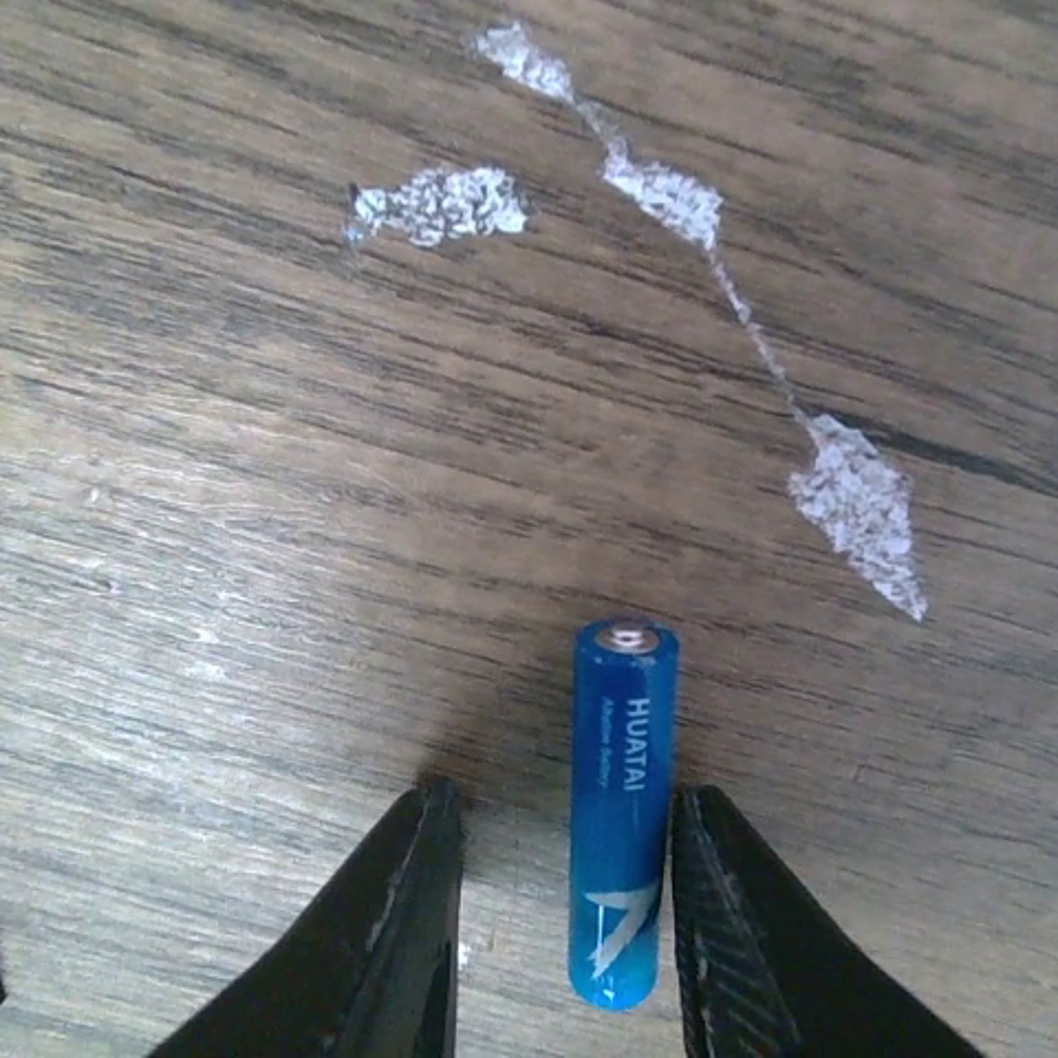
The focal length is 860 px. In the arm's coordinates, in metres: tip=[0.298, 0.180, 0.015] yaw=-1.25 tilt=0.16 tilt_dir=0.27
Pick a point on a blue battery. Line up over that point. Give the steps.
Blue battery: at (624, 666)
Where the gripper would land: (583, 839)
Error right in the picture ≈ 0.004 m
Error up in the picture ≈ 0.024 m
Picture right, in the arm's axes = (cos(yaw), sin(yaw)) = (cos(-1.25), sin(-1.25)) = (0.315, -0.949)
Picture up, in the arm's axes = (-sin(yaw), cos(yaw)) = (0.949, 0.315)
Move = error right × picture right + error up × picture up = 0.004 × (0.315, -0.949) + 0.024 × (0.949, 0.315) = (0.024, 0.004) m
New position = tip + move = (0.298, 0.180) + (0.024, 0.004) = (0.322, 0.184) m
Distance to move = √(0.024² + 0.004²) = 0.024 m
Lined up already (within 0.02 m)? 0.024 ≥ 0.02, so no
